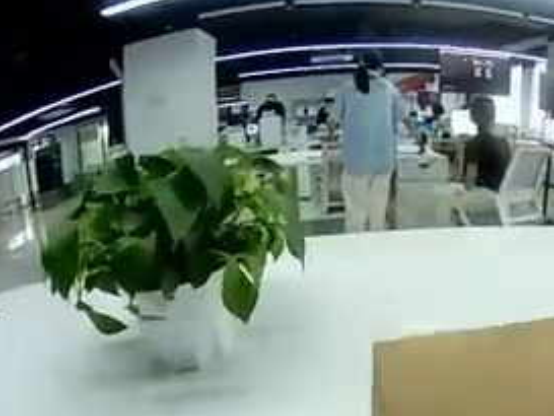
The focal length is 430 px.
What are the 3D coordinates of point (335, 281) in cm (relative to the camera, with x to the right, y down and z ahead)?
(11.1, 13.9, 79.5)

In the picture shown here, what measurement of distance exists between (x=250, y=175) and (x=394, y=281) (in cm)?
35.0

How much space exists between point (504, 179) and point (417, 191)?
0.78m

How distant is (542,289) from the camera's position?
0.64 meters

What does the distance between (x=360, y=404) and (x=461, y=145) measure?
280.1 centimetres

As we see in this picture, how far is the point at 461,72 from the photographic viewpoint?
291.4cm

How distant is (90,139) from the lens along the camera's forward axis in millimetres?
5739

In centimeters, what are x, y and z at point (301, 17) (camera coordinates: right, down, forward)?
(12.6, -263.3, 551.4)

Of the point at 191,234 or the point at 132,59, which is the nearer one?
the point at 191,234

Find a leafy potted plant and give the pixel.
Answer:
(173, 248)

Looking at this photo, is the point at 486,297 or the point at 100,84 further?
the point at 100,84

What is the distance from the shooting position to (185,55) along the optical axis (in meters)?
5.47

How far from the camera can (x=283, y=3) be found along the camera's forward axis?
4906 mm

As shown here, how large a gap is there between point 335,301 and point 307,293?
0.07 meters

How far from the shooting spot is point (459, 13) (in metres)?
4.98

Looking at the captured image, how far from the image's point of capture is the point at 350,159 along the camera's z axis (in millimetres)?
2810

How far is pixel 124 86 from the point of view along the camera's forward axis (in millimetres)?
5463

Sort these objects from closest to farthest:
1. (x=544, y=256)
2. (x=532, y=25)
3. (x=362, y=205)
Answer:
(x=544, y=256), (x=362, y=205), (x=532, y=25)
